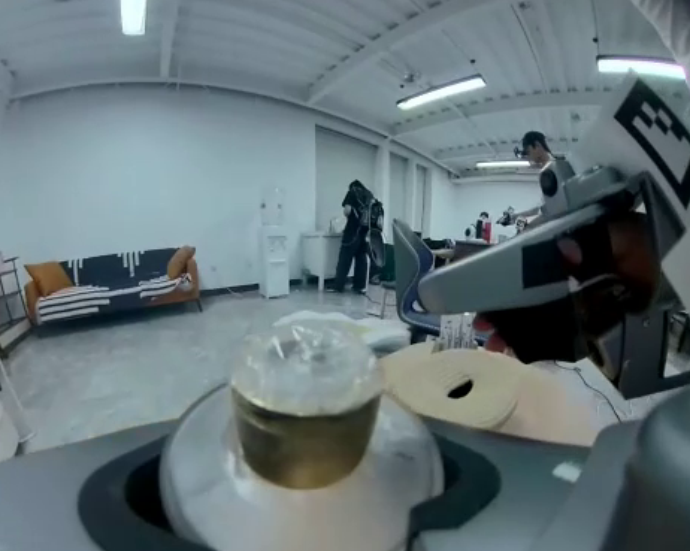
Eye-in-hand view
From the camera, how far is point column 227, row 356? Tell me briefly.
Its depth is about 1.24 m.

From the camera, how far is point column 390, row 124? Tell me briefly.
Its depth is about 4.14 m.

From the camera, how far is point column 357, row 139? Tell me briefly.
Its depth is about 4.11 m.

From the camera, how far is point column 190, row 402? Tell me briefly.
Its depth is about 0.77 m.

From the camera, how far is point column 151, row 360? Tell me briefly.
Its depth is about 1.02 m.

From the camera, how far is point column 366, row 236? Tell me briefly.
Its depth is about 3.03 m.

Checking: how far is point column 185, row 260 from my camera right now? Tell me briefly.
About 1.84 m.

